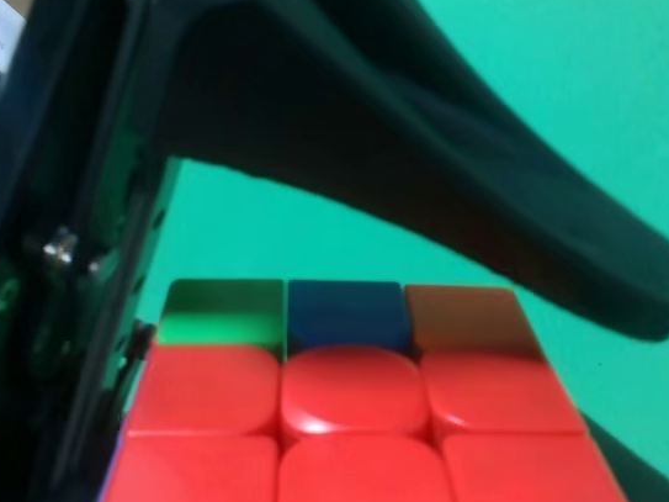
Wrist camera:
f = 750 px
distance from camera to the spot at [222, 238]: 447mm
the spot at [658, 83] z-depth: 381mm
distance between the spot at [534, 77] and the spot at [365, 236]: 125mm
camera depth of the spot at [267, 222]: 439mm
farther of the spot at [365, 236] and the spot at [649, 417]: the spot at [365, 236]
